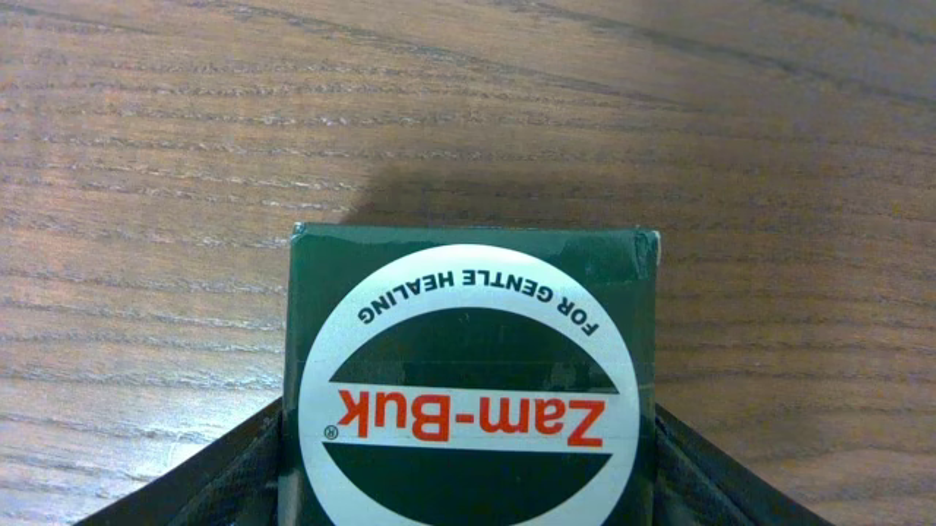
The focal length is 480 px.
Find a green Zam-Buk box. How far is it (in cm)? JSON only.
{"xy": [470, 395], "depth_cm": 7.7}
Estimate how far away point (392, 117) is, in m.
0.108
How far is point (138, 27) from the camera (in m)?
0.110
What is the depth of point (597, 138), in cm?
10.7
